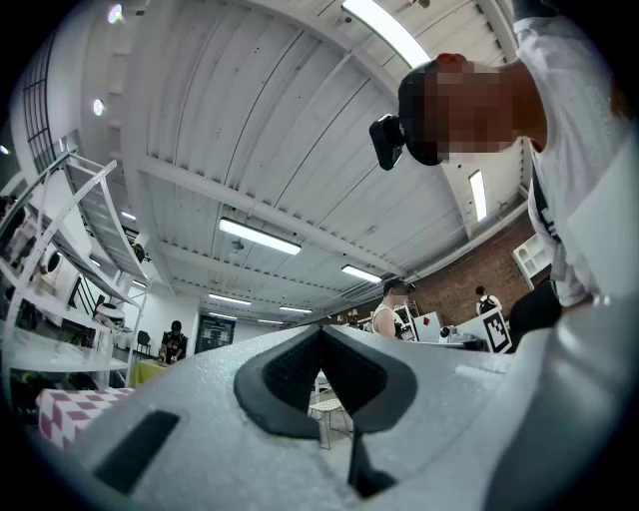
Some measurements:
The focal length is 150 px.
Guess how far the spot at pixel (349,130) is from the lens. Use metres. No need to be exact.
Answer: 1.3
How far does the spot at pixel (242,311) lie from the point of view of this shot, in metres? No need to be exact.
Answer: 5.4
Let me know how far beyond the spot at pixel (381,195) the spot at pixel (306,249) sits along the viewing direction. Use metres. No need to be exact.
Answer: 0.9
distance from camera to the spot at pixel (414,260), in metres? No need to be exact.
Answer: 3.6
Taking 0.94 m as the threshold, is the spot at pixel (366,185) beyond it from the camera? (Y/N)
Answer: Y
